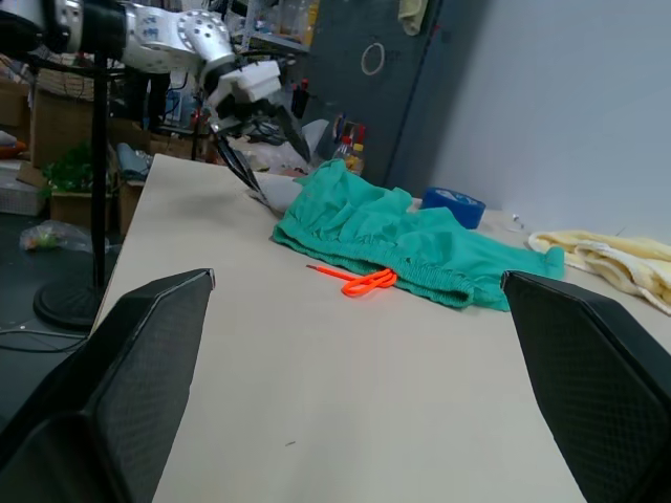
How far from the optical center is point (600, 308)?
2.80 inches

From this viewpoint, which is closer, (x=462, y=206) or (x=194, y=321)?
(x=194, y=321)

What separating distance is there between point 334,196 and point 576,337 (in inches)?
17.48

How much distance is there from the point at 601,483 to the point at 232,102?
0.433m

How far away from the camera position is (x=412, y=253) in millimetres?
466

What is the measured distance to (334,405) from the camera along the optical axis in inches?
9.71

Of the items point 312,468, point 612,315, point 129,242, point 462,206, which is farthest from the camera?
point 462,206

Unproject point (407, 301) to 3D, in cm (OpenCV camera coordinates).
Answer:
(6.9, 5.1, 40.7)

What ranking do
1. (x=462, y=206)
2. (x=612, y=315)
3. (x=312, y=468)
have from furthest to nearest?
(x=462, y=206) > (x=312, y=468) > (x=612, y=315)

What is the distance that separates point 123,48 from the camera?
39.3 centimetres

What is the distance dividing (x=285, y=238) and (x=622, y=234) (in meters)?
0.612

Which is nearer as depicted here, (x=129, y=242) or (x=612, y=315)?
(x=612, y=315)

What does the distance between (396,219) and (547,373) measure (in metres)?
0.440

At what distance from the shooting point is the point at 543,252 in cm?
70.0

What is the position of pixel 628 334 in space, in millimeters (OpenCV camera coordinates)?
(47, 14, 65)

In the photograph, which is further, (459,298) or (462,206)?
(462,206)

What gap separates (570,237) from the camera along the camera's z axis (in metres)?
0.725

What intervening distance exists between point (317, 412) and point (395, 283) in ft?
0.707

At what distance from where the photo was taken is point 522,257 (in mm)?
618

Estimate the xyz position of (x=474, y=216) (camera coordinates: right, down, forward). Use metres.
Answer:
(0.244, -0.059, 0.734)

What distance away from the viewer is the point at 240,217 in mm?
519

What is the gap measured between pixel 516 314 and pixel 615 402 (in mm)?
37

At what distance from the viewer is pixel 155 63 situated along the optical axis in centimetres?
41.5
